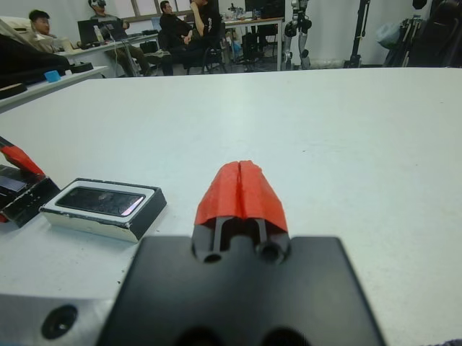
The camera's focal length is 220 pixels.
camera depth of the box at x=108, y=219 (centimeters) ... 17.5
